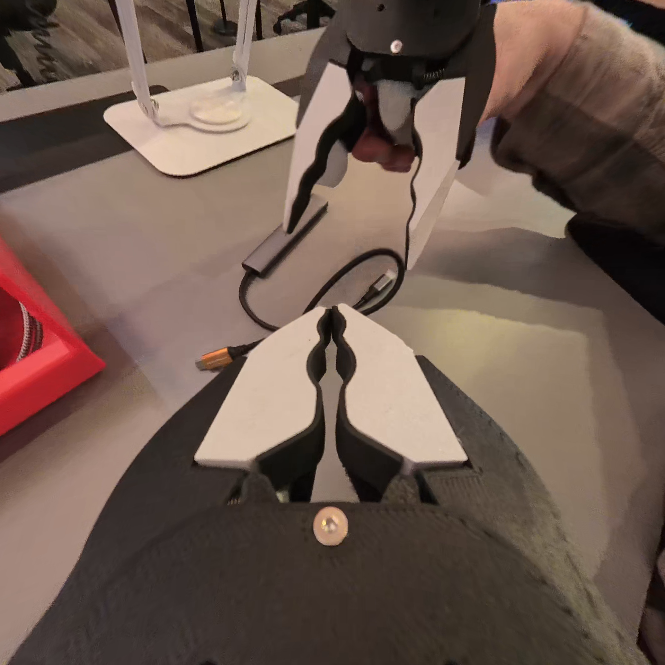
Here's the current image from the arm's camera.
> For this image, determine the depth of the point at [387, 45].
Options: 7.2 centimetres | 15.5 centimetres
15.5 centimetres
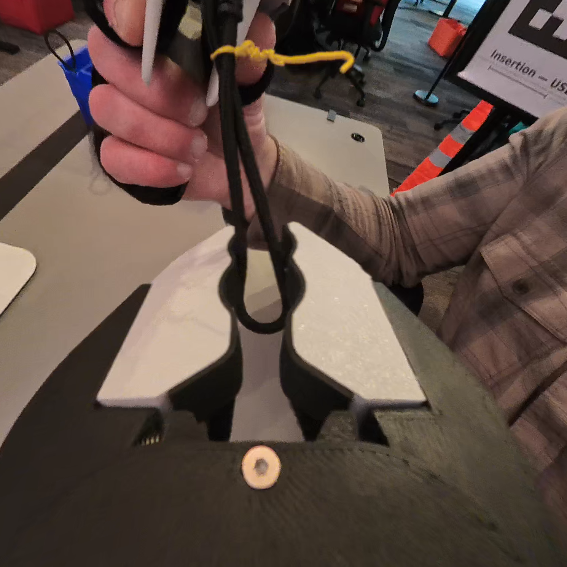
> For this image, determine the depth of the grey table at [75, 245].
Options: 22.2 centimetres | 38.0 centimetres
38.0 centimetres
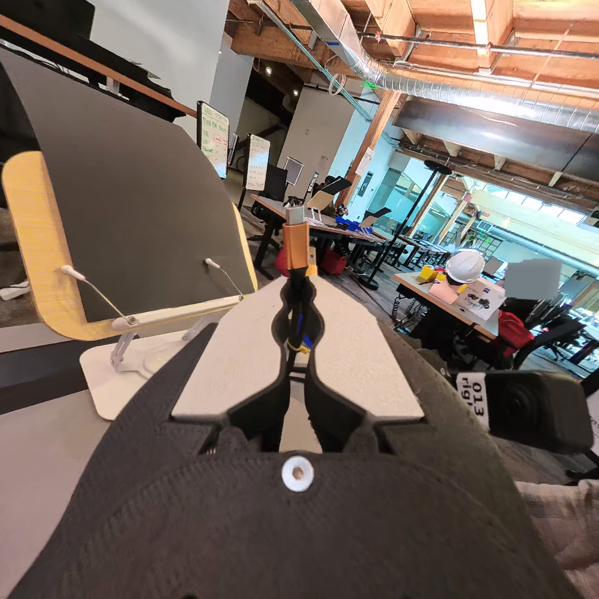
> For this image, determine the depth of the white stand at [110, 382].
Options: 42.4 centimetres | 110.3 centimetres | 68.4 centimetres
42.4 centimetres
